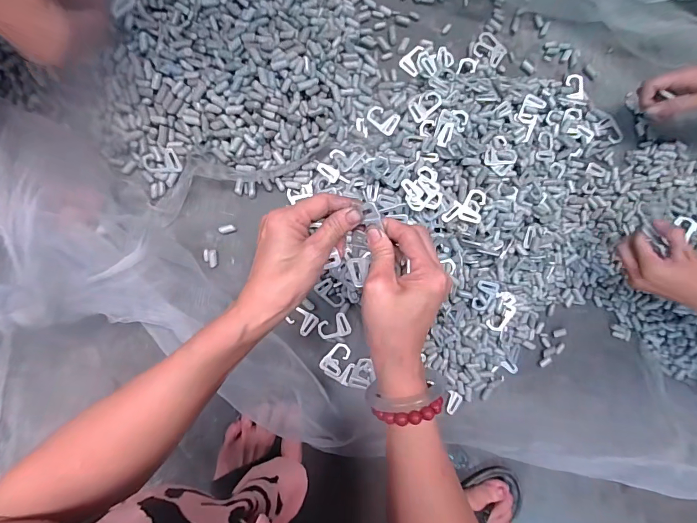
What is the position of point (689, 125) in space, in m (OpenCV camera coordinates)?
(0.504, -0.201, 0.535)

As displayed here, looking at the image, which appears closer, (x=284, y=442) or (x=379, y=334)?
(x=379, y=334)

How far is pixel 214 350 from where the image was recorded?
0.278m

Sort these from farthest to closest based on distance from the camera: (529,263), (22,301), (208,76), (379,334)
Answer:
1. (529,263)
2. (208,76)
3. (22,301)
4. (379,334)

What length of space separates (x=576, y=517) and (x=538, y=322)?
0.916 feet

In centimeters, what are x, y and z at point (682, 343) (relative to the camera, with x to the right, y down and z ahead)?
(48.2, 11.8, 52.8)

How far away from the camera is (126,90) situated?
0.440 meters

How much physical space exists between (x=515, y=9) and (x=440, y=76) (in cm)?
16.1

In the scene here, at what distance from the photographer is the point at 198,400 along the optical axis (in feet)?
0.941

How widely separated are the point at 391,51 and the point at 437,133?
13.6cm

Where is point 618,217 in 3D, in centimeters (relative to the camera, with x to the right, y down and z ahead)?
(38.6, -6.4, 52.4)

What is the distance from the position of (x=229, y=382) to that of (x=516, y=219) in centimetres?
42.5

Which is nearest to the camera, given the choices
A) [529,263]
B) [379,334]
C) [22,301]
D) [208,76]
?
[379,334]

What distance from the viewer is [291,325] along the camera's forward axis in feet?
1.625

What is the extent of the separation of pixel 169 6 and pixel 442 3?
0.359m

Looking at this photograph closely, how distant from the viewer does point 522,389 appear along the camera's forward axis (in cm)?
52.7

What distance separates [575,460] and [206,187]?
1.960 feet

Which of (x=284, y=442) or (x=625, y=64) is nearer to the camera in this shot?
(x=284, y=442)

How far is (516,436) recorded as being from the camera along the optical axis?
50.5 cm

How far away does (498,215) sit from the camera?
1.586 feet

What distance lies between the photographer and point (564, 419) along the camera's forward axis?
505 mm

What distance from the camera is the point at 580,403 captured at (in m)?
0.514
